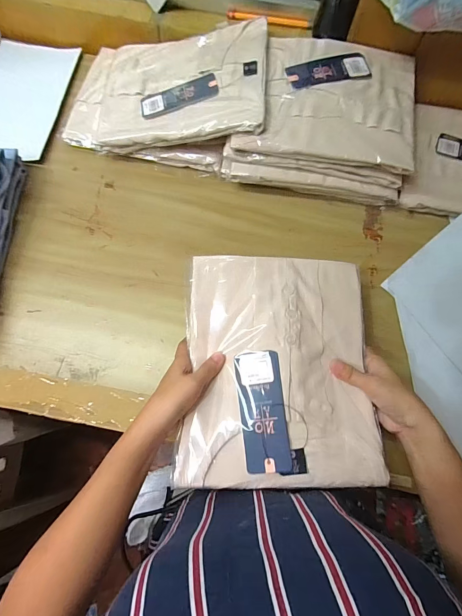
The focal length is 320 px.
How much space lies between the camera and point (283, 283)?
0.378 meters

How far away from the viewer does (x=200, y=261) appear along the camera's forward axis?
39.0 centimetres

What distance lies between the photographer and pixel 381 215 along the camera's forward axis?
0.504 m

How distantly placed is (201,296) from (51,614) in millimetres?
302

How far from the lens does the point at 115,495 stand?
29.5 cm

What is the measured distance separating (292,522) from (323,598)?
0.220 ft

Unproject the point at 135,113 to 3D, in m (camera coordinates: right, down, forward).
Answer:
(-0.146, -0.297, 0.486)

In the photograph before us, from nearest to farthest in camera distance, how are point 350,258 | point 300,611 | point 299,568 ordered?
point 300,611 < point 299,568 < point 350,258

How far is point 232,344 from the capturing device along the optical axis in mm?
360

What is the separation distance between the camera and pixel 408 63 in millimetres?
481

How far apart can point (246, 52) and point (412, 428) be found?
21.76 inches

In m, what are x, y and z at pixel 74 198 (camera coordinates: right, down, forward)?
(-0.245, -0.172, 0.498)

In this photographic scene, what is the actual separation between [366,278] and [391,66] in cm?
32.1

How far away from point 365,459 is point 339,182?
374 mm

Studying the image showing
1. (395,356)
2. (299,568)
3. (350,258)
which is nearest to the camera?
(299,568)

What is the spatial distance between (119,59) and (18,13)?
210mm

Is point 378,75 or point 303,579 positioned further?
point 378,75

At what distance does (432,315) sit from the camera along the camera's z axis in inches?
17.93

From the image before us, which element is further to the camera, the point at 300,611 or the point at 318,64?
the point at 318,64

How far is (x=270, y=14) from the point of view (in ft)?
1.723

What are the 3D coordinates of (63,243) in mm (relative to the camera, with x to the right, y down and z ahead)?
(-247, -94, 469)

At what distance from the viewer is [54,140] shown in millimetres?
516

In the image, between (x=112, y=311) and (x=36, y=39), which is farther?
(x=36, y=39)
